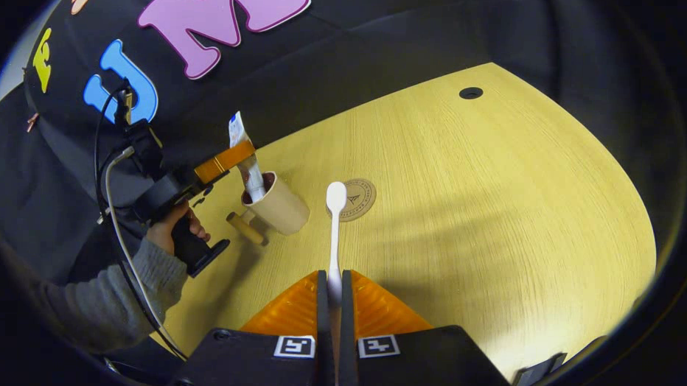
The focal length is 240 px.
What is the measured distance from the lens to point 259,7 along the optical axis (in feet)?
1.06

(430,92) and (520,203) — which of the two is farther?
(430,92)

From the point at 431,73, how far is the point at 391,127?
0.23 m

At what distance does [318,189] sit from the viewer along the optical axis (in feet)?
1.47

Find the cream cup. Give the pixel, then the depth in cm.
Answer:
(283,209), 36.3 cm

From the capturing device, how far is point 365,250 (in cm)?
31.1

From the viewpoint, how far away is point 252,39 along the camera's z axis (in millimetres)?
389

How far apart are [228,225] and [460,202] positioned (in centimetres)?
47.2

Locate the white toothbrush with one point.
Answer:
(334, 231)

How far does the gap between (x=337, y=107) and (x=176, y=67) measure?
17.82 inches

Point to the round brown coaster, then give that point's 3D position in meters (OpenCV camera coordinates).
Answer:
(359, 198), at (0.026, 0.010, 0.382)

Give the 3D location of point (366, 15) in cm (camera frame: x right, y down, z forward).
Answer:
(6.0, -42.4, 36.9)

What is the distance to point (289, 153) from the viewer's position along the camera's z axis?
0.60 meters

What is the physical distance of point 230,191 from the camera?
59.8 centimetres

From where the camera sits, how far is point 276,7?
0.33 meters

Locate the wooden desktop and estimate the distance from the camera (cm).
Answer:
(478, 209), 26.5 cm

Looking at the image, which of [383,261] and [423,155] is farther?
[423,155]

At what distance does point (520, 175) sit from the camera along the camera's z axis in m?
0.26

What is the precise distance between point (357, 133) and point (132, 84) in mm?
653

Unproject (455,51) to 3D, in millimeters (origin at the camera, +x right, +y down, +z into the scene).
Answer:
(290, -388, 444)

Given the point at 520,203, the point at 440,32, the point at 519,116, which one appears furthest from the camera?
the point at 440,32

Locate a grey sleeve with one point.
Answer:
[124, 290]
